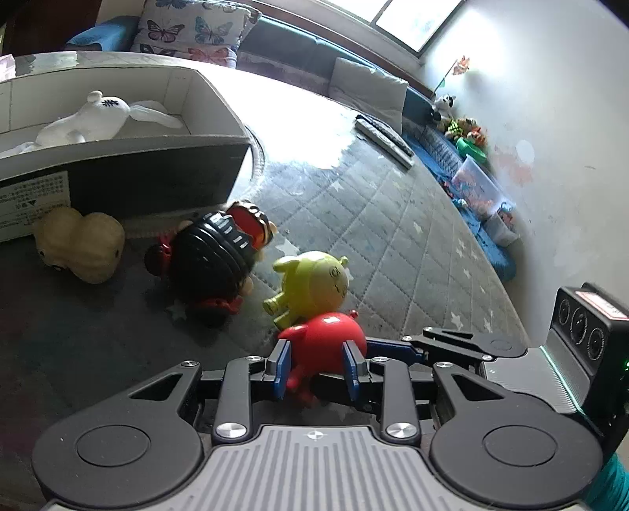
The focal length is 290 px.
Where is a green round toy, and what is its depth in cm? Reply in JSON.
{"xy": [314, 289], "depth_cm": 19.6}
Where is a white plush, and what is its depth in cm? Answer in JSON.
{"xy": [91, 119], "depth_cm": 17.7}
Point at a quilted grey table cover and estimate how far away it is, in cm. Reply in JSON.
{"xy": [393, 244], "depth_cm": 36.0}
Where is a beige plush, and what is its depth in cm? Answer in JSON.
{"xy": [79, 245], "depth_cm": 13.1}
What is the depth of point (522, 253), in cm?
164.8
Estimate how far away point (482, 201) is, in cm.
164.7
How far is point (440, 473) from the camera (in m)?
0.046
